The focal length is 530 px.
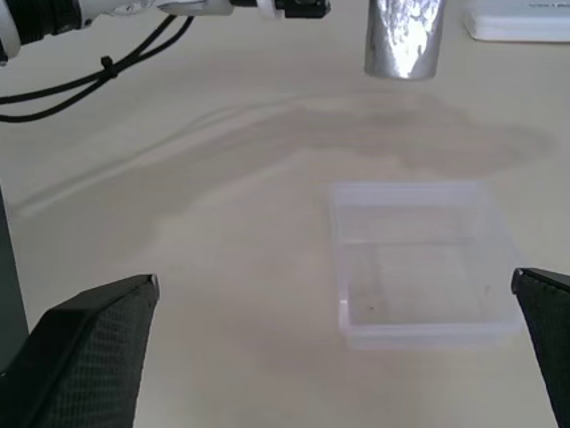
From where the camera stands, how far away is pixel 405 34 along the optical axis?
364 mm

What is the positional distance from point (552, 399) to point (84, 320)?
0.250 ft

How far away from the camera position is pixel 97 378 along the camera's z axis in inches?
2.84

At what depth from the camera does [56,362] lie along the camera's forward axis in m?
0.065

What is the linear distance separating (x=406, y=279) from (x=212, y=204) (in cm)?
15.6

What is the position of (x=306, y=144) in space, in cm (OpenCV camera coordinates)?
(1.9, -6.1, 46.4)

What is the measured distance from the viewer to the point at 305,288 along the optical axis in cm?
33.3

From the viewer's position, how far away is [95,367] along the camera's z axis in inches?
2.81

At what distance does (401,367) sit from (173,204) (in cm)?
21.0

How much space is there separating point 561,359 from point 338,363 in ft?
0.685

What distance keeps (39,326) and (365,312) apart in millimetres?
260

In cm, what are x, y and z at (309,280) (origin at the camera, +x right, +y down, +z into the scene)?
(1.6, 4.2, 33.9)

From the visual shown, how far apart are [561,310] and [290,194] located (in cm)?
33.1

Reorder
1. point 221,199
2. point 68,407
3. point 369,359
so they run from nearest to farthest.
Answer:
point 68,407 < point 369,359 < point 221,199

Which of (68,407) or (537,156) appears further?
(537,156)

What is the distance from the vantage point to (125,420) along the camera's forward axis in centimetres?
8.3

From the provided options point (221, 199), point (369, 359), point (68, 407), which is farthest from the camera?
point (221, 199)

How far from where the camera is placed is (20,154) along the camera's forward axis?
45.4cm

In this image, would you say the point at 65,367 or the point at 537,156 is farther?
the point at 537,156

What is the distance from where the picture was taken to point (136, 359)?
89mm

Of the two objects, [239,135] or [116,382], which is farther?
[239,135]

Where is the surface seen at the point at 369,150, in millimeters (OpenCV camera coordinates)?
(73, -56, 459)

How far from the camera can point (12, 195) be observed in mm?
413
